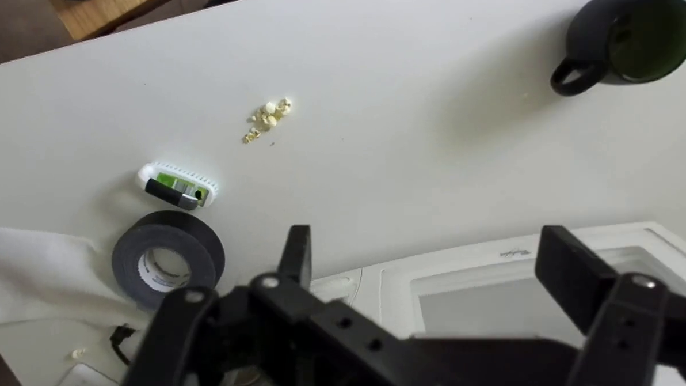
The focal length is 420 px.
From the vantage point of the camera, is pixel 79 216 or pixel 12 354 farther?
pixel 12 354

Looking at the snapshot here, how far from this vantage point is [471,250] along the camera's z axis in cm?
60.5

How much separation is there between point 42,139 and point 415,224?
0.55 metres

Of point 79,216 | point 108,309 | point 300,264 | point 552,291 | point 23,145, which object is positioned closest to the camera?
point 300,264

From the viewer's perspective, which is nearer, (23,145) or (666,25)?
(666,25)

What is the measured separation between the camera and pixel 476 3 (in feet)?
1.70

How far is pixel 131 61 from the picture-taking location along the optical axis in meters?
0.56

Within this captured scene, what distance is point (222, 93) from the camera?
0.57m

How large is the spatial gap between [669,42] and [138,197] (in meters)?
0.70

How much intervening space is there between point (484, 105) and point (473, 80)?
0.04m

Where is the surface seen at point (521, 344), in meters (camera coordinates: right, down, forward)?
(0.040, 0.034, 0.095)

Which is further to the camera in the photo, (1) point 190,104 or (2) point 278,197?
(2) point 278,197

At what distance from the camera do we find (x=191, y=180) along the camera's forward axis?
59.6 centimetres

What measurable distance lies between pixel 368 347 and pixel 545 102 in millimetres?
567

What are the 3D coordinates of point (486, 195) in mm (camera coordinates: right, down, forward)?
(208, 3, 613)

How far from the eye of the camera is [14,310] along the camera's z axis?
0.70 m

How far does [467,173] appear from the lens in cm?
60.2

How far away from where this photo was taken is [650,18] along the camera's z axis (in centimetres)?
45.5

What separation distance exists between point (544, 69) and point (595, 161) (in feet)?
0.50

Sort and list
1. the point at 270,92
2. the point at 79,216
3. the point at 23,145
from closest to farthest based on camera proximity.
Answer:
the point at 270,92 → the point at 23,145 → the point at 79,216

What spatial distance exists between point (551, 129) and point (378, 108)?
23.7 centimetres

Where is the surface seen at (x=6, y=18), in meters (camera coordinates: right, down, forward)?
(-1.022, -0.530, 1.280)

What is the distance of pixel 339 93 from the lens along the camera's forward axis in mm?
565
